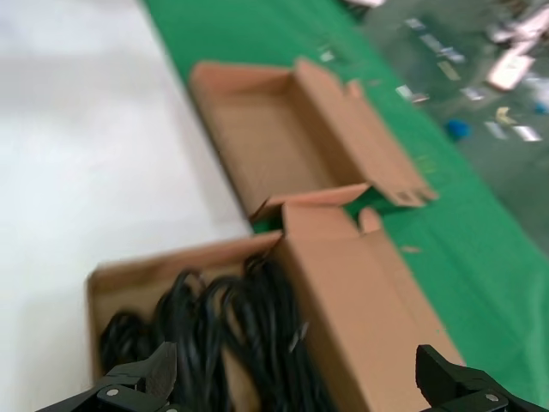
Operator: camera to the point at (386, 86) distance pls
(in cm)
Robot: It's roughly 79.8 cm from the lens.
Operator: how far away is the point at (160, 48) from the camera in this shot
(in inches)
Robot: It's 20.8 in away.
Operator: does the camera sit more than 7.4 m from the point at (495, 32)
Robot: No
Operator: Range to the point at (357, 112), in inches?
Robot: It's 26.6 in away.
